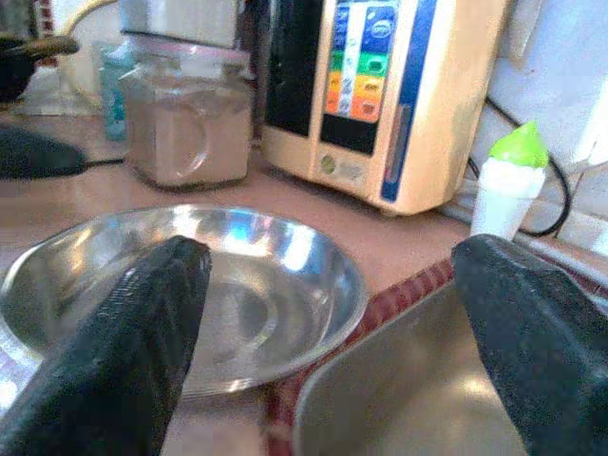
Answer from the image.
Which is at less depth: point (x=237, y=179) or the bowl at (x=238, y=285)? the bowl at (x=238, y=285)
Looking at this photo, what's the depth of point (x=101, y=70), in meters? roughly 0.550 m
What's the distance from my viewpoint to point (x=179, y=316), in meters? roughly 0.078 m
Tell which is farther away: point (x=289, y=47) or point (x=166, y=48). point (x=289, y=47)
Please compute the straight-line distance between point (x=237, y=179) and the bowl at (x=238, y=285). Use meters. roughly 0.207 m
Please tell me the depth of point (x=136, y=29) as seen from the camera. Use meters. roughly 0.362 m
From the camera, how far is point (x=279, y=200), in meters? roughly 0.417 m
